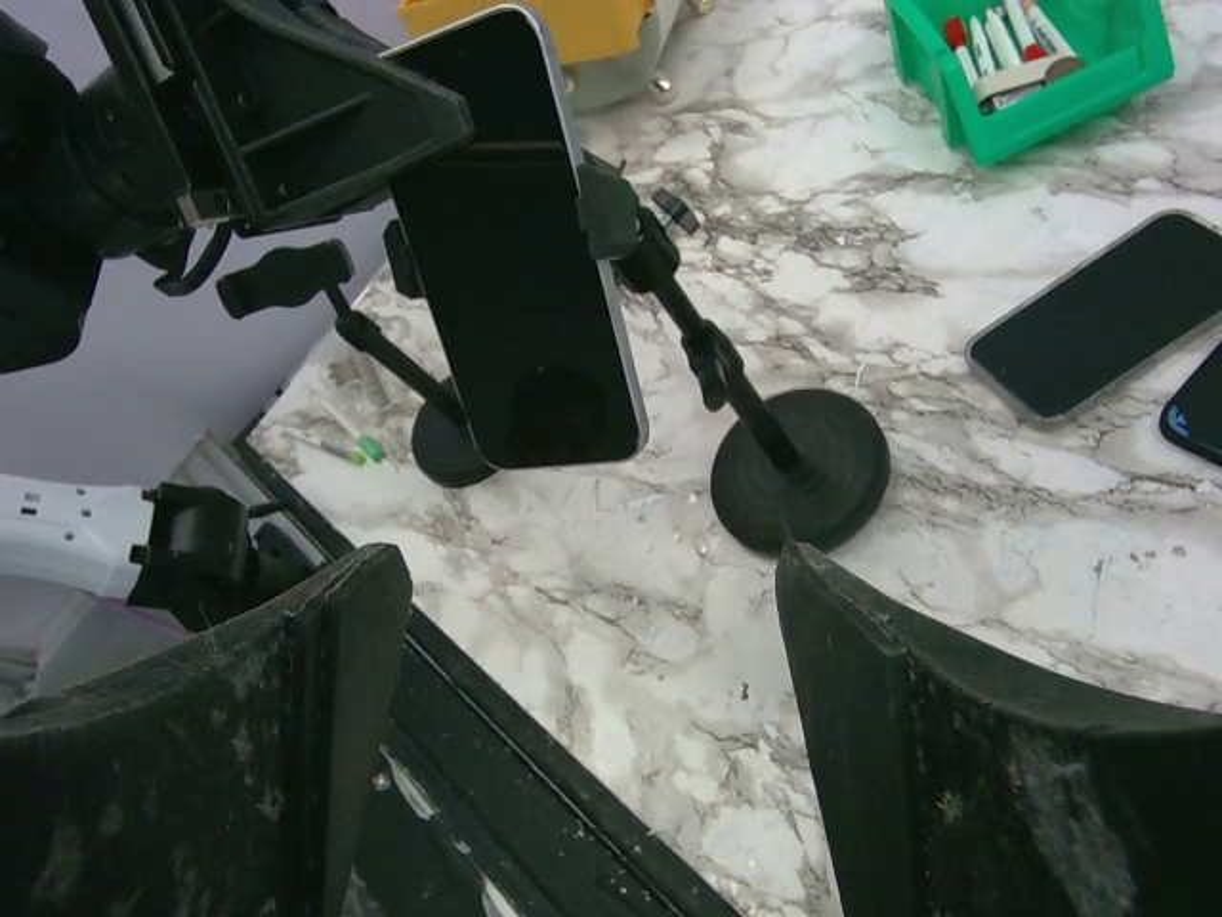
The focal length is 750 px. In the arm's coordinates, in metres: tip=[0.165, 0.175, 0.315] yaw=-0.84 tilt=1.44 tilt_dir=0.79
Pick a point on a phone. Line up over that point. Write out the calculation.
Phone: pixel (524, 306)
Going straight down, the gripper lands at: (860, 783)
Offset right in the image ≈ -0.040 m
Offset up in the image ≈ 0.111 m
Image right, in the arm's axes = (cos(yaw), sin(yaw)) = (cos(-0.84), sin(-0.84)) = (0.667, -0.745)
Image up, in the arm's axes = (-sin(yaw), cos(yaw)) = (0.745, 0.667)
Move = offset right × image right + offset up × image up = -0.040 × (0.667, -0.745) + 0.111 × (0.745, 0.667) = (0.056, 0.104) m
Goal = tip + move = (0.165, 0.175) + (0.056, 0.104) = (0.221, 0.279) m
Length of the move = √(0.056² + 0.104²) = 0.118 m
Lined up before moving (within 0.02 m)? 0.118 ≥ 0.02, so no
